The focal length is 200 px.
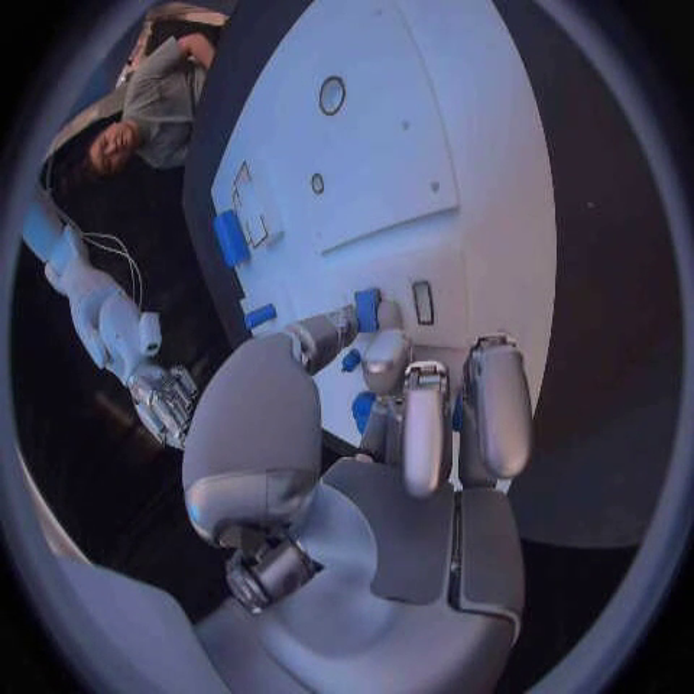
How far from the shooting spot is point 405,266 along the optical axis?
0.114 meters

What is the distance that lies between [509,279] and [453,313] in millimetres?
37

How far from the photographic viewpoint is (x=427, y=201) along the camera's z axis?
0.289 ft

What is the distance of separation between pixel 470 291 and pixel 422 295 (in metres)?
0.029

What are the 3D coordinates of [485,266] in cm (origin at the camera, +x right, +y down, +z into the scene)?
(7.3, -3.5, 8.8)

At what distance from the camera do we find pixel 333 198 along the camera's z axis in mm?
120

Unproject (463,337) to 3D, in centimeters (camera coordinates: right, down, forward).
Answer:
(6.9, -0.5, 10.8)

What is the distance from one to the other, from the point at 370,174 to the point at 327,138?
0.040 meters

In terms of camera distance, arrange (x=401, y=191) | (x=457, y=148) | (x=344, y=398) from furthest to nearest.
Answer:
(x=344, y=398) → (x=401, y=191) → (x=457, y=148)

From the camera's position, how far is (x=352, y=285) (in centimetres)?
14.6

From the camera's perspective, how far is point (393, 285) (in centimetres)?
12.4

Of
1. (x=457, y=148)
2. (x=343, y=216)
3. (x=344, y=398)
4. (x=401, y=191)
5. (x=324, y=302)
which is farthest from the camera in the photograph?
(x=344, y=398)

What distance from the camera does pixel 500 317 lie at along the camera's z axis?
93 millimetres

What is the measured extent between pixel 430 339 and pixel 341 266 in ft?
0.257

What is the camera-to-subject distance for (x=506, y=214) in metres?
0.071

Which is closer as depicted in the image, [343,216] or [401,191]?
[401,191]

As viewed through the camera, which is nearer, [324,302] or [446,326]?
[446,326]

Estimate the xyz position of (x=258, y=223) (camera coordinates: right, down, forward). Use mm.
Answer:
(-89, -95, 163)

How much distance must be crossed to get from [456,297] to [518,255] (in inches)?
1.59

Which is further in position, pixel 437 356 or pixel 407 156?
pixel 437 356

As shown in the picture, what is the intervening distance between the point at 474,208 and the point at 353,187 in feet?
0.238

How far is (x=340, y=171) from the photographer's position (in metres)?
0.108

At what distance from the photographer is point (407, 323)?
0.129 meters
